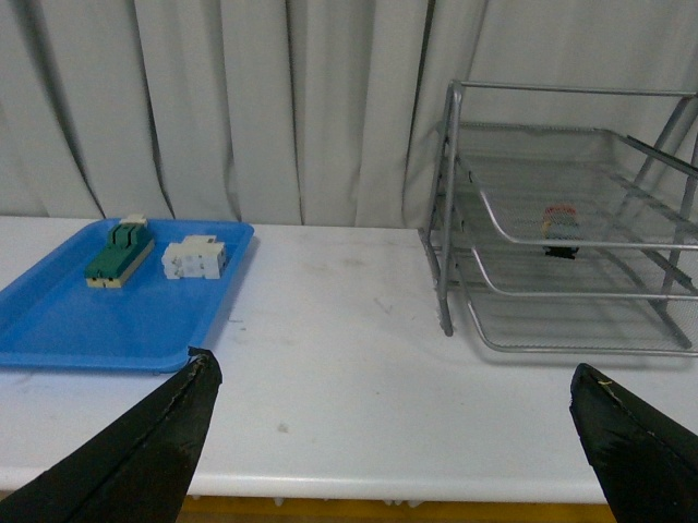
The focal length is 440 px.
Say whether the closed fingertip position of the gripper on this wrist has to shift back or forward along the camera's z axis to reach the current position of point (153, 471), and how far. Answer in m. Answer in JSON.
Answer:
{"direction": "back", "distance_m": 0.028}

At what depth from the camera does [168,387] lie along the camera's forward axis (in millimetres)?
84

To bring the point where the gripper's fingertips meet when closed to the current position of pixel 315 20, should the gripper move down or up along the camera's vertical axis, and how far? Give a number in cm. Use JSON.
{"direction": "up", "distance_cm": 34.9}

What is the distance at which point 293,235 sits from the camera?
725mm

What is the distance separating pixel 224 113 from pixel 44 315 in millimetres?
362

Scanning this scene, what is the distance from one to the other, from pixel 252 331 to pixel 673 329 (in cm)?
51.1

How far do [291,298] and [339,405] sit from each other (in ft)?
0.631

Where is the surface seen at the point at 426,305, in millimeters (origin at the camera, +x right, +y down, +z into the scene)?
(101, 49, 567)

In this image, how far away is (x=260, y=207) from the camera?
2.397 ft

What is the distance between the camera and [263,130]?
653mm

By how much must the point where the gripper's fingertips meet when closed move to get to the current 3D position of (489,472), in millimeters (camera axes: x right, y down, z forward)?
(109, 151, 262)

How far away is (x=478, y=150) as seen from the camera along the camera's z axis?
0.663 m

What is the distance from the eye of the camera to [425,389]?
0.441 m

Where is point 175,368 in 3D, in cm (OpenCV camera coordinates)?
(-16.9, 9.8, 42.3)

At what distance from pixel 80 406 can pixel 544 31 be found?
27.73 inches

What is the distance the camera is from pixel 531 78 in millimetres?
609

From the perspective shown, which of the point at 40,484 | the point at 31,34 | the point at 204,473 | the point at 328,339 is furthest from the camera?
the point at 31,34

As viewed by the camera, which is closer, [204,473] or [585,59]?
[204,473]

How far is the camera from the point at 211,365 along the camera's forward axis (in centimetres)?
9.6

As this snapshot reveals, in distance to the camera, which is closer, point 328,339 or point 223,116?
point 328,339

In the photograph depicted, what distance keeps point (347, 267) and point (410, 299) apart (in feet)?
0.376

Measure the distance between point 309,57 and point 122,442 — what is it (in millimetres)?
617

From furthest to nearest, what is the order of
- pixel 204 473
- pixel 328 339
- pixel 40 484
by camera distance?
pixel 328 339 > pixel 204 473 > pixel 40 484

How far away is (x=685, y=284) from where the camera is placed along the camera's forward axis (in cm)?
50.9

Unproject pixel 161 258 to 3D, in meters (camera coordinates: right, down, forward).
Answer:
(-0.278, -0.014, 0.645)

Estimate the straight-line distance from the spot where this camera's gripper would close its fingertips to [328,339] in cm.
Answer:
41.0

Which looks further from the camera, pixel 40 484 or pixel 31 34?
pixel 31 34
